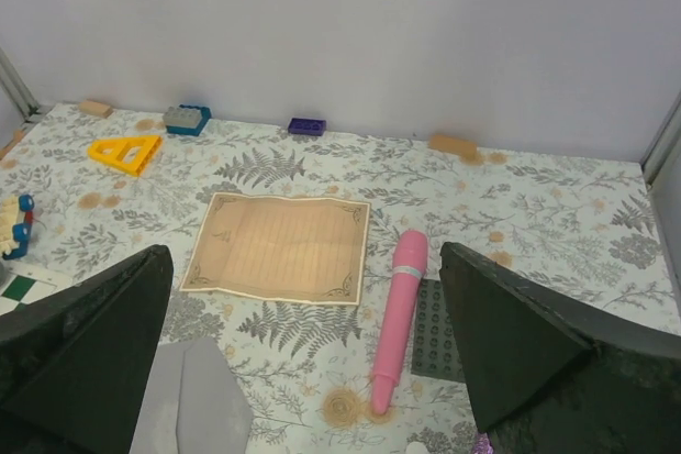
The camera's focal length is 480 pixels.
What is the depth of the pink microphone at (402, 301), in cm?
59.9
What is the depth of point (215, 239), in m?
0.712
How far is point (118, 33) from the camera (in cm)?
83.3
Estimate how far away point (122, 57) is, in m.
0.874
